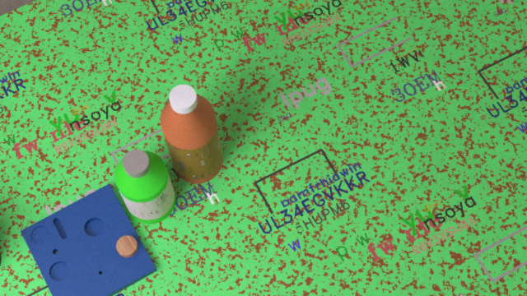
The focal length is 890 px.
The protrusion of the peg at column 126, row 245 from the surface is 0.4 inches.
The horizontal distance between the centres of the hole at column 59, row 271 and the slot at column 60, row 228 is 2.1 inches.
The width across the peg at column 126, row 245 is 1.0 inches.
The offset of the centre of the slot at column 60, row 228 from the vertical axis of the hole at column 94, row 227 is 1.7 inches.
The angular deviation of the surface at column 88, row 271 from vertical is 90 deg.
